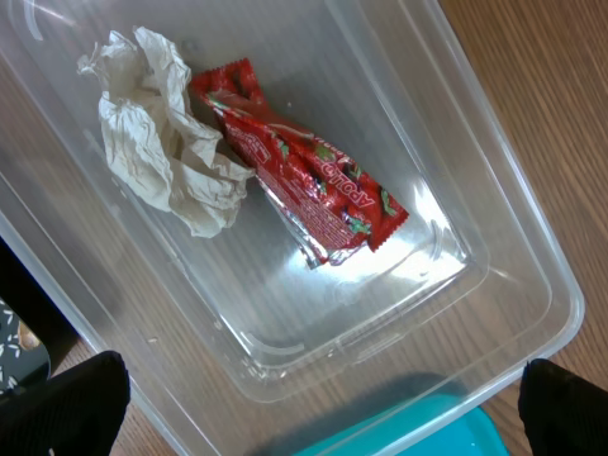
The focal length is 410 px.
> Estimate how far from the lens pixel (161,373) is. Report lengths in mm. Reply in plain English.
In this image, the depth of pixel (161,373) is roughly 291 millimeters.
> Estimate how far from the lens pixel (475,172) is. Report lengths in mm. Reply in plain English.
In this image, the depth of pixel (475,172) is roughly 264 millimeters.
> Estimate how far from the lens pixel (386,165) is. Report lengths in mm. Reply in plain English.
In this image, the depth of pixel (386,165) is roughly 265 millimeters.
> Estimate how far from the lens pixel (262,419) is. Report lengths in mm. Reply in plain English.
In this image, the depth of pixel (262,419) is roughly 297 millimeters.
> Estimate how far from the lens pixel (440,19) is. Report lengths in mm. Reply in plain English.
In this image, the depth of pixel (440,19) is roughly 246 millimeters.
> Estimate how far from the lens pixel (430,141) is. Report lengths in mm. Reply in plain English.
In this image, the depth of pixel (430,141) is roughly 261 millimeters.
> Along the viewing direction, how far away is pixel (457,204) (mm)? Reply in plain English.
The camera's distance to pixel (457,204) comes out to 268 millimeters.
